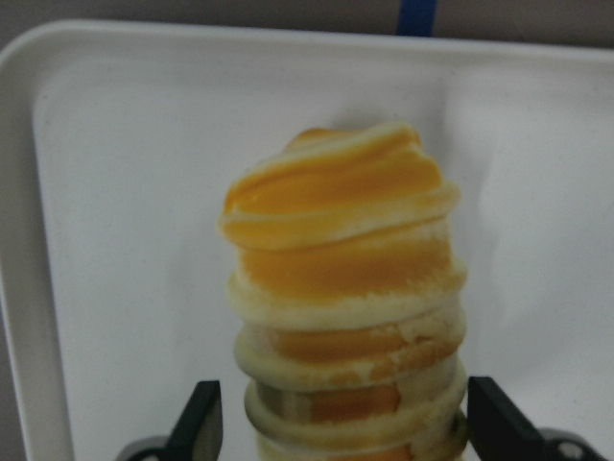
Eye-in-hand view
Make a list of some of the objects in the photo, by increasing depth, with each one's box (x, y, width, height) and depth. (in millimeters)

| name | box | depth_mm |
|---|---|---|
| spiral bread roll | [218, 122, 248, 339] | 105 |
| white plastic tray | [0, 22, 614, 439] | 138 |

